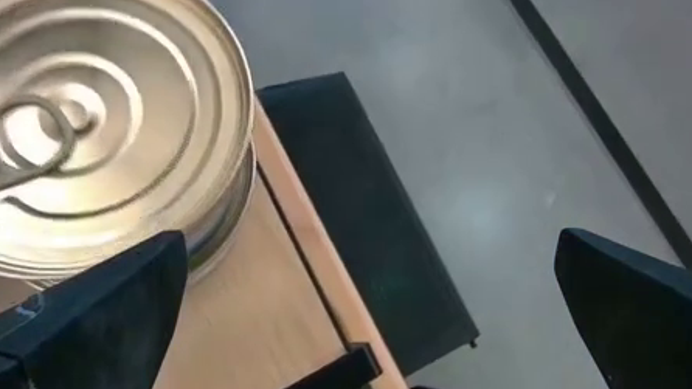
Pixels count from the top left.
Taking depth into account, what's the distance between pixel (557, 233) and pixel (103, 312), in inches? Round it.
about 54 in
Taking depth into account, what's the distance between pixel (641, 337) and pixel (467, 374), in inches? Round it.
about 46 in
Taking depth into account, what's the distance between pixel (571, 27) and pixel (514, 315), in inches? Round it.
about 36 in
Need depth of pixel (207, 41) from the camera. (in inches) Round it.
about 5 in
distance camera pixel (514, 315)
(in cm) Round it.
about 122 cm
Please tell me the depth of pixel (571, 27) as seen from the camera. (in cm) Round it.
about 153 cm
